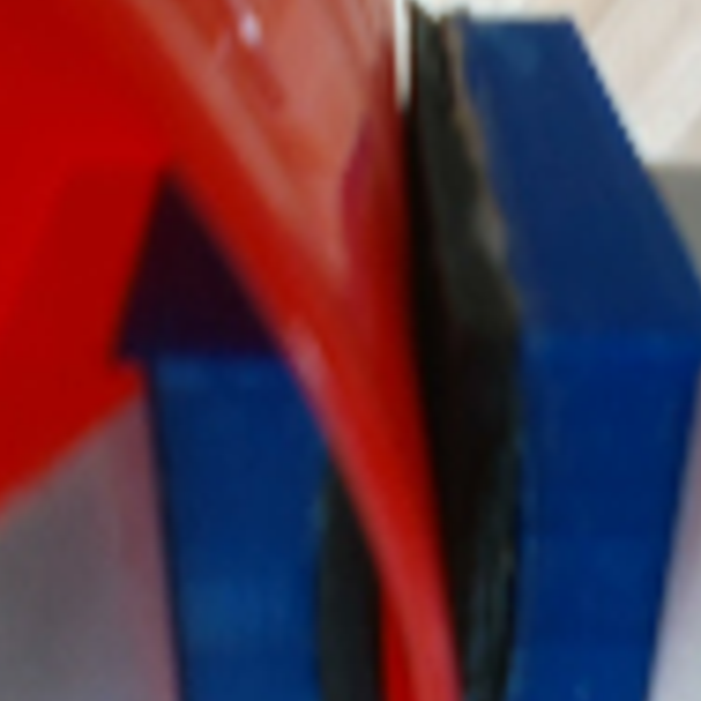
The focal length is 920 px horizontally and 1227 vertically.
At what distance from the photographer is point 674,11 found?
483 mm

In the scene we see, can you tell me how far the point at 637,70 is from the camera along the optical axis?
0.497 metres

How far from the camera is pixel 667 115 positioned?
0.508 meters

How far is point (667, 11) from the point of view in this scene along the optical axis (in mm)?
483

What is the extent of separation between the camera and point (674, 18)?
48.5 cm

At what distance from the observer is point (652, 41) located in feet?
1.607
